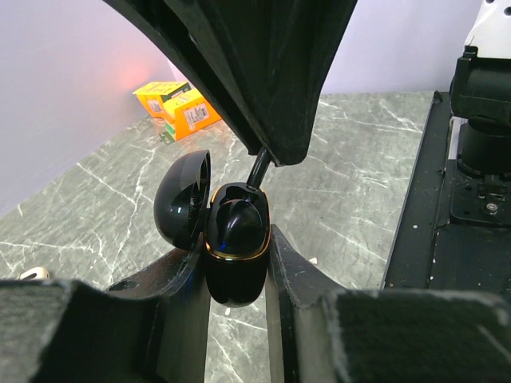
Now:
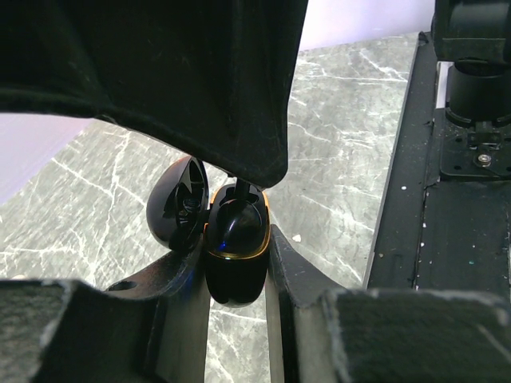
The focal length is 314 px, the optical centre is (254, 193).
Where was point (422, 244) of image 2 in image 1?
[432, 278]
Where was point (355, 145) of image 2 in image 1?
[372, 183]
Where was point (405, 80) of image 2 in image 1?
[420, 132]
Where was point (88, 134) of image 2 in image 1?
[114, 144]
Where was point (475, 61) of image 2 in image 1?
[487, 121]
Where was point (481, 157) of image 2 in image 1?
[488, 205]
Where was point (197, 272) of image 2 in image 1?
on the gripper
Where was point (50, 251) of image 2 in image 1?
[69, 248]
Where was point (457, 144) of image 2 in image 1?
[467, 191]
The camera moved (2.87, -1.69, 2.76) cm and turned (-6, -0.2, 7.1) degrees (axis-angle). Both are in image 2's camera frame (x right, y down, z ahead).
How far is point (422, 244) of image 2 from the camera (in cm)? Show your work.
In image 1: (432, 278)
Lens distortion: small
Corrected for the turn = (432, 278) rotated by (6, 0.2, -7.1) degrees = (437, 222)
Parallax in y = 222 - 244 = -22 px
Pixels from centre = 222 - 193 = 29 px
Depth = (focal length × move down - pixels from centre × move ahead) / parallax = (314 × (-1.69) - 29 × 2.76) / (-22) = (-530.66 - 80.04) / (-22) = -610.7 / (-22) = 27.8 cm
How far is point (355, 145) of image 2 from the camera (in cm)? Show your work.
In image 1: (372, 183)
Lens distortion: small
Corrected for the turn = (372, 183) rotated by (6, 0.2, -7.1) degrees = (370, 135)
Parallax in x = 370 - 355 = 15 px
Pixels from centre = 370 - 254 = 116 px
Depth = (focal length × move right - pixels from centre × move ahead) / parallax = (314 × 2.87 - 116 × 2.76) / 15 = (901.18 - 320.16) / 15 = 581.02 / 15 = 38.7 cm
